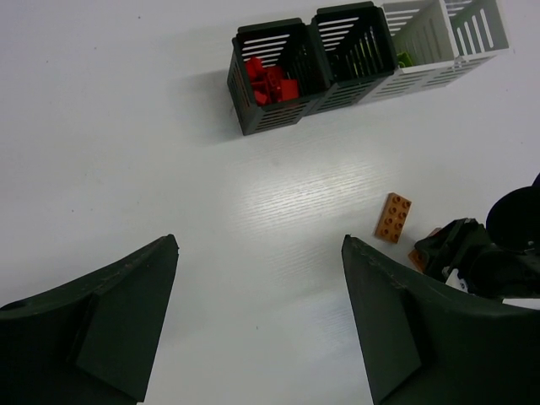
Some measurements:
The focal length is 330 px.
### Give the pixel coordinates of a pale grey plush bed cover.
No pale grey plush bed cover in view.

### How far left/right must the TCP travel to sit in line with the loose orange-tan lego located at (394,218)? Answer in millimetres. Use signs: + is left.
-173

